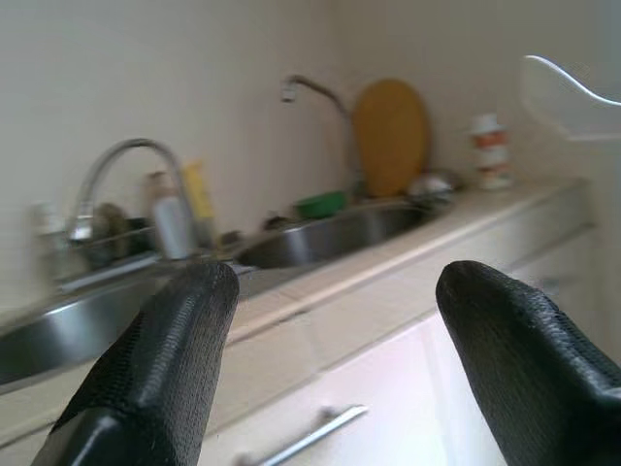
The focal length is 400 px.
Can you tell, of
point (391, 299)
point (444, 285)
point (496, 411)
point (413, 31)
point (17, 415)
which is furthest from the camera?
point (413, 31)

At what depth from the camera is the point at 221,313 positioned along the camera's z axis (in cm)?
9.1

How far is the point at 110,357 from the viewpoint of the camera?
6.3 cm

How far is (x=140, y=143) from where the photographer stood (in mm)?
723

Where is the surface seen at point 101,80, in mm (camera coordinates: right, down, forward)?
(-435, -317, 811)

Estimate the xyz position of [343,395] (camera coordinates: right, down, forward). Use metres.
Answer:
(0.036, 0.181, 0.436)

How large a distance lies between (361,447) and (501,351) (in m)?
0.443

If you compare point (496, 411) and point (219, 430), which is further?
point (219, 430)

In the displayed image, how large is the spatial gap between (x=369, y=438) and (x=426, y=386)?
0.099 meters

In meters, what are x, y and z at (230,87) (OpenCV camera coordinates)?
(-0.188, -0.336, 0.910)

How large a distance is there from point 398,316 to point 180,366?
16.83 inches

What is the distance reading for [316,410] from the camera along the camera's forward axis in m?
0.419

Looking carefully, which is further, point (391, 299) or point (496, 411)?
point (391, 299)

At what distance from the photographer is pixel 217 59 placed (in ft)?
2.925

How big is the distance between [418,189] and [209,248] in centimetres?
45.0

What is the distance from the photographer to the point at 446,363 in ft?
1.678

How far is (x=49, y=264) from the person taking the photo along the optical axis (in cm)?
74.6

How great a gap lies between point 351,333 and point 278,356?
0.088m

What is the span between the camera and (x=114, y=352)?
0.207 ft

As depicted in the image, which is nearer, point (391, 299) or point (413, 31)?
point (391, 299)

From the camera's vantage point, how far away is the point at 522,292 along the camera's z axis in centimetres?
7.3

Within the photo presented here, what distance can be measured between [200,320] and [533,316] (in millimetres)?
59

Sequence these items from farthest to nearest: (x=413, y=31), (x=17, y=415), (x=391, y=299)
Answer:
(x=413, y=31), (x=391, y=299), (x=17, y=415)
